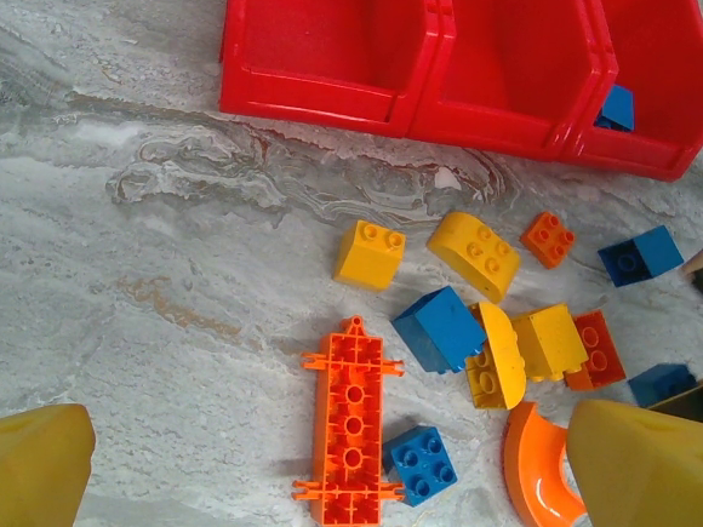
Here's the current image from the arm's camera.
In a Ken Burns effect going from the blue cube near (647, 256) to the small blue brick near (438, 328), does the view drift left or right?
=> left
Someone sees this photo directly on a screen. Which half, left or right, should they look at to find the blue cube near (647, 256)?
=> right
